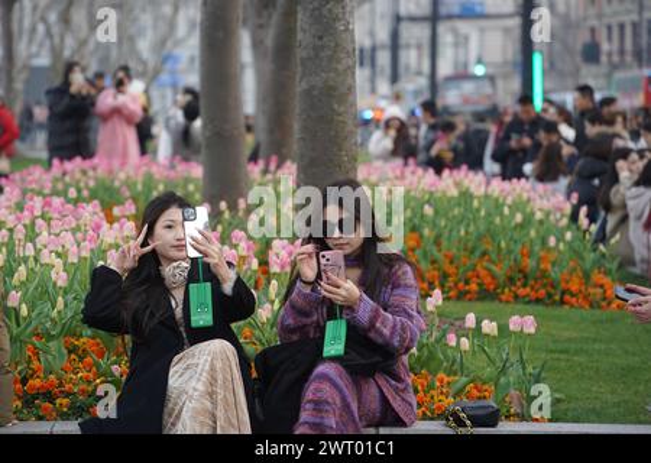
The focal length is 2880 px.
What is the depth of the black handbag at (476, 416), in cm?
1101.7
